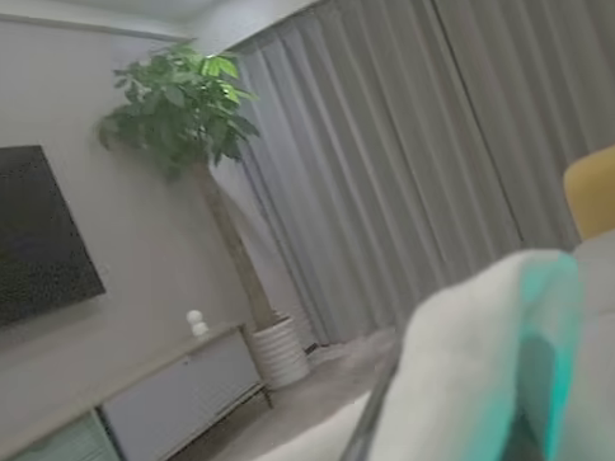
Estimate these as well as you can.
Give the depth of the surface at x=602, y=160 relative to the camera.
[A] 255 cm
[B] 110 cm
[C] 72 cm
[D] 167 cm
[A]
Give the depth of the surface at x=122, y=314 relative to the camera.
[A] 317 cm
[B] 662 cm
[A]
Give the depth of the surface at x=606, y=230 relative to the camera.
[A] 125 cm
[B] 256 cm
[B]
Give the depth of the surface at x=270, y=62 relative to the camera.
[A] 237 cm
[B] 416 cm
[B]
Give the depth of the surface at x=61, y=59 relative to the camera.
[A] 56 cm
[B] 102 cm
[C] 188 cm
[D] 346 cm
[D]
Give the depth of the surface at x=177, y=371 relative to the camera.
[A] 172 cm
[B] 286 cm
[B]
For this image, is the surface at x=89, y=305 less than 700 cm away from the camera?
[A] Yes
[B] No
[A]
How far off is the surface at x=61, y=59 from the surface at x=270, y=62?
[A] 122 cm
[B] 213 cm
[A]
